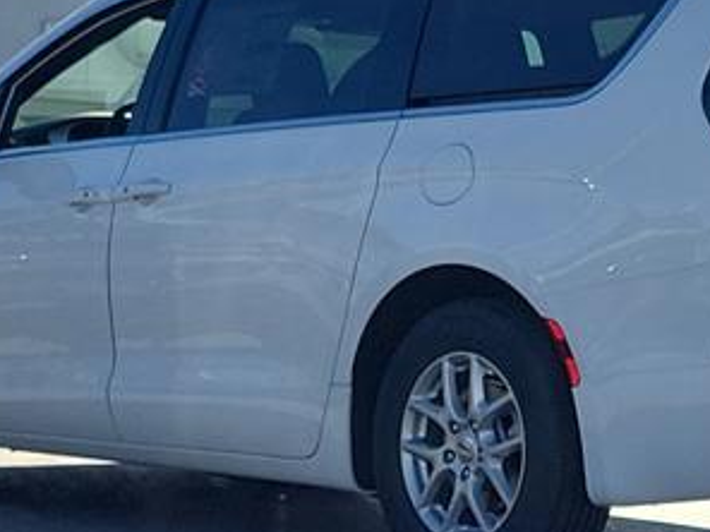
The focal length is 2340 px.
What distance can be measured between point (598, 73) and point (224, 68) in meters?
1.66

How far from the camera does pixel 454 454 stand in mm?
6506

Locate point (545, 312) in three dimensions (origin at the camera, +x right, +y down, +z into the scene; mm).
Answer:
(504, 124, 6189)

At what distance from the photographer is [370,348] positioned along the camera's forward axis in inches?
267

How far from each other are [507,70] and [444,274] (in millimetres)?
601

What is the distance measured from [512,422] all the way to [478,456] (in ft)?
0.43

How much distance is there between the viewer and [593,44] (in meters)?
6.36

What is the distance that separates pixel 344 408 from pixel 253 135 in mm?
974

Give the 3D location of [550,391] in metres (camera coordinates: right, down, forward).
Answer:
(0.52, 0.33, 6.19)

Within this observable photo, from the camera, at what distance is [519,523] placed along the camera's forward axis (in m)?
6.27

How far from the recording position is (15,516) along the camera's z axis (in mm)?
8183

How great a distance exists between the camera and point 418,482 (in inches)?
260

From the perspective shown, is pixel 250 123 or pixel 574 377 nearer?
pixel 574 377

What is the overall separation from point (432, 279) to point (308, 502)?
7.38 ft

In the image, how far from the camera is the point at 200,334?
24.0ft

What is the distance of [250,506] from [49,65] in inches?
68.4

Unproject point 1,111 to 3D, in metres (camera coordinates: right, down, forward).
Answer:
(-1.26, -0.55, 8.43)

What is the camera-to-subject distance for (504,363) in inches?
248

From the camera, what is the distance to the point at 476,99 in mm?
6616

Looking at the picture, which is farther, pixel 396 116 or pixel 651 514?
pixel 651 514
